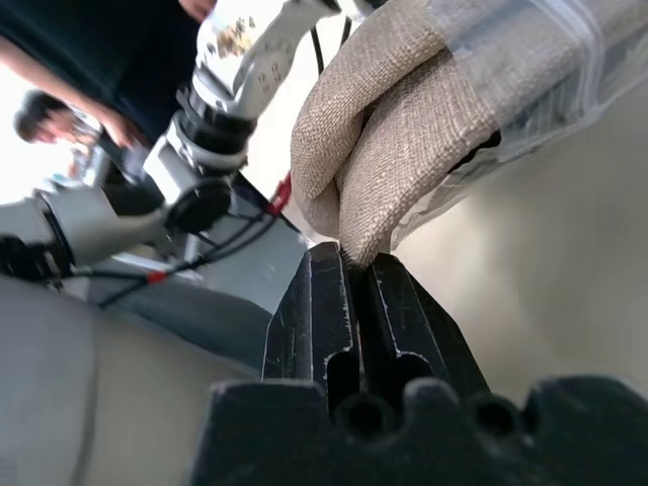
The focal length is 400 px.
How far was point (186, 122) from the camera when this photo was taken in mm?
307

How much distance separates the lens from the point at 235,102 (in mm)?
287

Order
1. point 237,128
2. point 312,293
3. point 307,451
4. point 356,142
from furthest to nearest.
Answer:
point 237,128, point 356,142, point 312,293, point 307,451

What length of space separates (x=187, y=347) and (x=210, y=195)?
0.13m

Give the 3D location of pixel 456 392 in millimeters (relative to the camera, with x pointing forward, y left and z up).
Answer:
(65, -22, -25)

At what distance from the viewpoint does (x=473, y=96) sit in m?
0.07

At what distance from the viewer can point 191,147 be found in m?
0.31

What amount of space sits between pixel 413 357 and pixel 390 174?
3.6 cm

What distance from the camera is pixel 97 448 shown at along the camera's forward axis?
194 mm

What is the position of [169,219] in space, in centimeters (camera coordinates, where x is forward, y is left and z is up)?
(33.7, 12.5, 1.9)

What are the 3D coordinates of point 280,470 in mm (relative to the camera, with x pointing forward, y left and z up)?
(48, 5, -28)

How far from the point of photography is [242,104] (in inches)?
11.39

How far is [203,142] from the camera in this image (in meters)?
0.31

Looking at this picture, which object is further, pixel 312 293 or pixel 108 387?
pixel 108 387

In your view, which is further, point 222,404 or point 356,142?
point 356,142

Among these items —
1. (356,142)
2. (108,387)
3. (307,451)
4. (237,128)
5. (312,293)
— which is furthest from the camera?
(237,128)

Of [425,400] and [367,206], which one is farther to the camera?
[367,206]

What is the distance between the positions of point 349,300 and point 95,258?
305 millimetres

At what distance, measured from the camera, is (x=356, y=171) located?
9.4cm

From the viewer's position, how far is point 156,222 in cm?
33.7

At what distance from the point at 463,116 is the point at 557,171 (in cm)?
18.4

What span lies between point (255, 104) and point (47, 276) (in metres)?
0.20
